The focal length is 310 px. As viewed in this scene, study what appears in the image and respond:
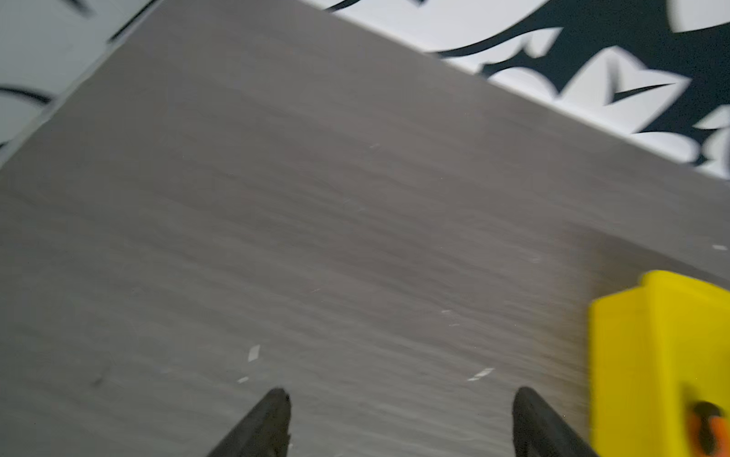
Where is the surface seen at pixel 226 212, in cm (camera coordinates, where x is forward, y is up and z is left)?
(29.6, 1.3, 12.7)

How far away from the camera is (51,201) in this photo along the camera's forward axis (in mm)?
279

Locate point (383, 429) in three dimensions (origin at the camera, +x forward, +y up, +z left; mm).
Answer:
(236, -149, -16)

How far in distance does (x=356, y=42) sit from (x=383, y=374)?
0.394 meters

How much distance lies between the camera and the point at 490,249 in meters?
0.316

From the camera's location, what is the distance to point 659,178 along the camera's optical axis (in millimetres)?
416

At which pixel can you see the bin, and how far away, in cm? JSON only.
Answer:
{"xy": [636, 350], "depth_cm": 23.5}

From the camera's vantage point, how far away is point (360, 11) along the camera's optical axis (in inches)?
17.33

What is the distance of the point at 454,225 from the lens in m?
0.323

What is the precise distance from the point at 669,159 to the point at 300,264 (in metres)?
0.561

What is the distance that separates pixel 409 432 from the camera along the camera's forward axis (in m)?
0.237

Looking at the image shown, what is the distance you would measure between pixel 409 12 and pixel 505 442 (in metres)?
0.479

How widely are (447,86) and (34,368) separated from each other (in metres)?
0.482

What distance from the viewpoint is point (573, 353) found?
28.0 centimetres

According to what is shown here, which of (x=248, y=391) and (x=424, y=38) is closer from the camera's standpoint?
(x=248, y=391)

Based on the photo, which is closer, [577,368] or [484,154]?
[577,368]

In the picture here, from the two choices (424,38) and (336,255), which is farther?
(424,38)

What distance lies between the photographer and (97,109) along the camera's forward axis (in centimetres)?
32.5
